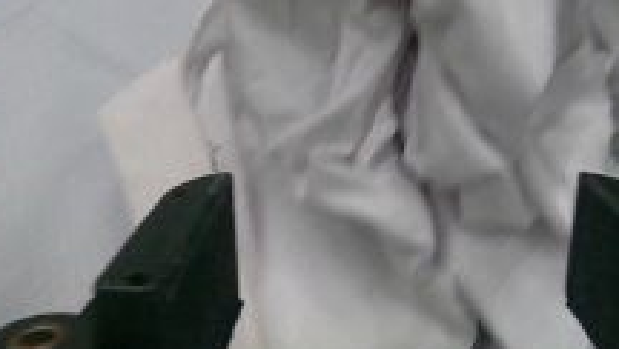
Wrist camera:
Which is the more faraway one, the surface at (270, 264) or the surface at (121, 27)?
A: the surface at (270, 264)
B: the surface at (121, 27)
B
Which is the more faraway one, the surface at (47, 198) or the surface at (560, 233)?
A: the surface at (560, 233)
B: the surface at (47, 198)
B
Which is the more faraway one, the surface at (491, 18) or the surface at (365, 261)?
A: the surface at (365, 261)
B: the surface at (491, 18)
A
